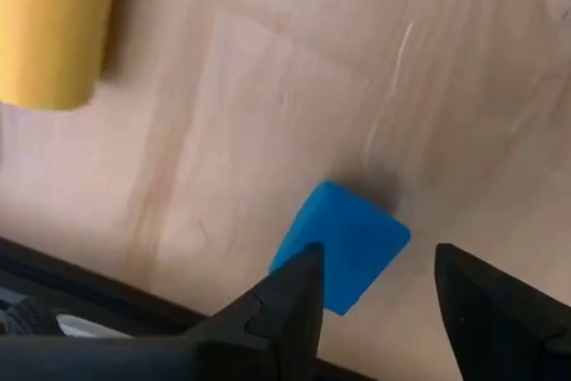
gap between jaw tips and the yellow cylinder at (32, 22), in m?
0.102 metres away.

